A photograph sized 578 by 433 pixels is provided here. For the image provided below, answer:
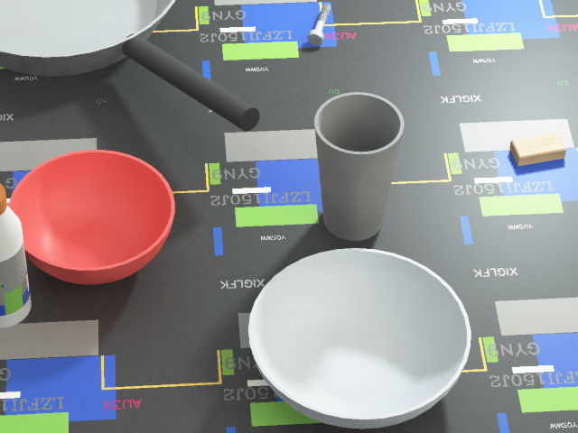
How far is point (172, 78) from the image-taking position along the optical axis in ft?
5.45

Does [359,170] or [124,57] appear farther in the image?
[124,57]

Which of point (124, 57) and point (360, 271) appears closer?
point (360, 271)

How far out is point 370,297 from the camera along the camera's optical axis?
1539mm

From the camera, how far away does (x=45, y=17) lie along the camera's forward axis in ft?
5.86

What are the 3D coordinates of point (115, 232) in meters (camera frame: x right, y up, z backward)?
(-0.147, -0.013, -1.599)

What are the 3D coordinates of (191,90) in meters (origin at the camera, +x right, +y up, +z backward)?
(-0.085, 0.109, -1.645)

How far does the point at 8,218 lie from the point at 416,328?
336 millimetres

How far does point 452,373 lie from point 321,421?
0.11 m

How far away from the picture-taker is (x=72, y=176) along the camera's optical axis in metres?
1.60

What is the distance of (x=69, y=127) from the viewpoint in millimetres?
1691

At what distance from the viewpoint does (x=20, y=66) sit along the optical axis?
1721 mm

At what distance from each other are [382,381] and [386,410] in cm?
3.2

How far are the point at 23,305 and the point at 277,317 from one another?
0.674 feet

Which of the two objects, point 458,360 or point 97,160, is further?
point 97,160

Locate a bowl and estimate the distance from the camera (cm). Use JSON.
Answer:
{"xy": [359, 337], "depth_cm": 152.5}

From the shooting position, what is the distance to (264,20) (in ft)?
5.89

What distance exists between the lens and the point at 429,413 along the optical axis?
147.9 centimetres
